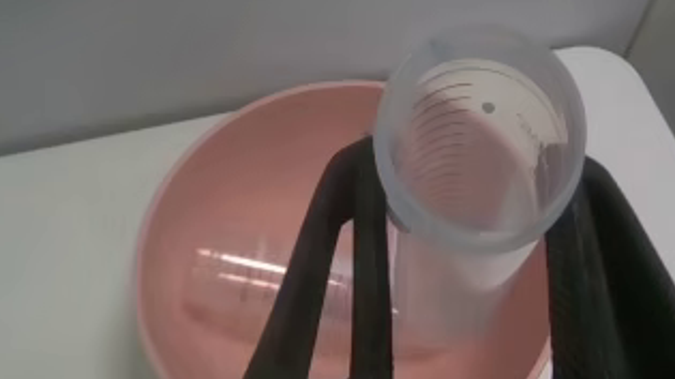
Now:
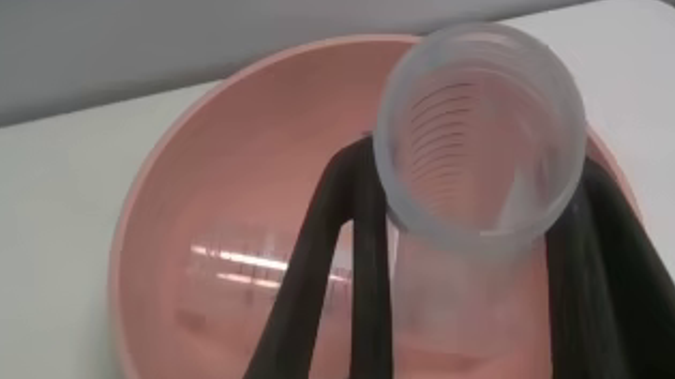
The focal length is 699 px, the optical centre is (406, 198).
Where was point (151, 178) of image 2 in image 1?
[168, 193]
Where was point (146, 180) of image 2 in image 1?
[165, 194]
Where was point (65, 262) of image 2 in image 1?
[89, 265]
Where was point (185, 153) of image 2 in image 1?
[197, 173]
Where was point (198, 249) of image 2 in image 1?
[203, 252]
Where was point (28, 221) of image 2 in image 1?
[58, 230]
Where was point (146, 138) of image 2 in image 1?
[161, 161]
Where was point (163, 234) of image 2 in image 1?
[177, 239]
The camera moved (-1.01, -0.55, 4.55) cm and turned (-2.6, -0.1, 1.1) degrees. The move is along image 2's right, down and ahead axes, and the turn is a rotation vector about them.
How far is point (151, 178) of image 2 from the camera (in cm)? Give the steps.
In image 1: (168, 193)
Lens distortion: small
Corrected for the turn = (168, 193) rotated by (2.6, 0.1, -1.1) degrees = (169, 166)
Shift in x = 169 - 151 = 18 px
Pixels from centre = 169 - 406 = -237 px
Depth = (focal length * move right - pixels from centre * move ahead) / shift = (699 * (-1.01) - (-237) * 4.55) / 18 = (-705.99 - (-1078.35)) / 18 = 372.36 / 18 = 20.7 cm
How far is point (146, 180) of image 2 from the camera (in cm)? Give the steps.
In image 1: (165, 194)
Lens distortion: small
Corrected for the turn = (165, 194) rotated by (2.6, 0.1, -1.1) degrees = (166, 167)
Shift in x = 166 - 146 = 20 px
Pixels from centre = 166 - 406 = -240 px
Depth = (focal length * move right - pixels from centre * move ahead) / shift = (699 * (-1.01) - (-240) * 4.55) / 20 = (-705.99 - (-1092)) / 20 = 386.01 / 20 = 19.3 cm
